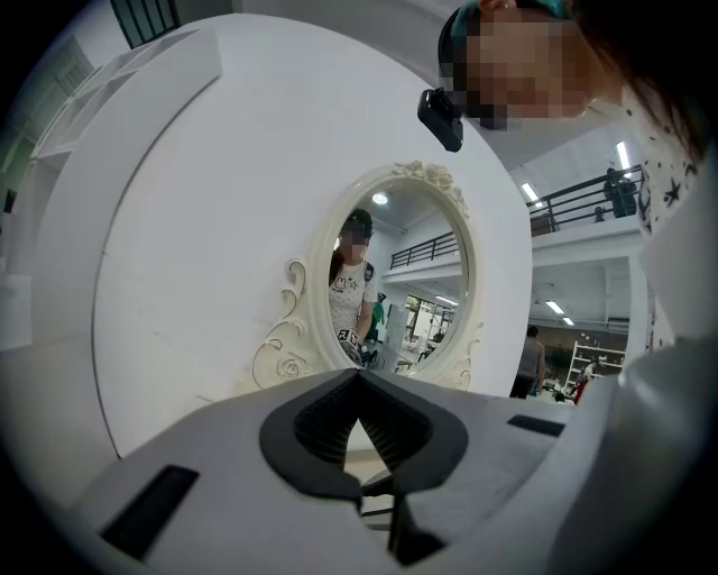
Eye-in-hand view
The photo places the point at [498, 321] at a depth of 56.5 cm.
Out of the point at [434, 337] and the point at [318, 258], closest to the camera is the point at [318, 258].
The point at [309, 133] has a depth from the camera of 36.7 cm.
